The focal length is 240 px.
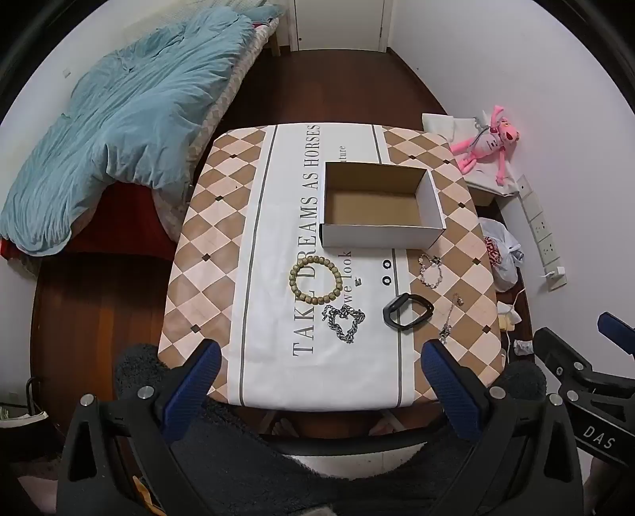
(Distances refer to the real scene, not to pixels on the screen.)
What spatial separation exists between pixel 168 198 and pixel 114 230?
0.996ft

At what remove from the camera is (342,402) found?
0.301 metres

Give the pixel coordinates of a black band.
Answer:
(407, 310)

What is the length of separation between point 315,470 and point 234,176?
1.767 feet

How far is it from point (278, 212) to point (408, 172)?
23.2cm

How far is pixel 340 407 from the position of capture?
30.1 centimetres

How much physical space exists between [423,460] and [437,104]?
171.7 cm

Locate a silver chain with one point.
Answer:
(344, 322)

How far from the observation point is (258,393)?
305mm

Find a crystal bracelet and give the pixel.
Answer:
(431, 271)

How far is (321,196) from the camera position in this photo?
1.091 feet

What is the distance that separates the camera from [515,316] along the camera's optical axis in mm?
634

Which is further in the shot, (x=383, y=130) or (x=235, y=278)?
(x=383, y=130)

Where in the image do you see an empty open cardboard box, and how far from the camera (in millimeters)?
(381,206), 407 millimeters

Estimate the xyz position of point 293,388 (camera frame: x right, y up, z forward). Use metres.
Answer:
(-0.037, -0.164, 0.308)

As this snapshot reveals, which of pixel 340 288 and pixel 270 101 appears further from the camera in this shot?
pixel 270 101

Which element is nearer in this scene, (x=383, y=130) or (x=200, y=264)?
(x=200, y=264)

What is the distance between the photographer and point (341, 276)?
1.201 ft

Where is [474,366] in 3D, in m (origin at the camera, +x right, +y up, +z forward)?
(0.246, -0.154, 0.307)

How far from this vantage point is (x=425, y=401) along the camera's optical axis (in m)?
0.298

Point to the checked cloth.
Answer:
[206,246]

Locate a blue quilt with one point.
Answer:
(119, 119)

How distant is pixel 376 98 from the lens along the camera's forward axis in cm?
126.0
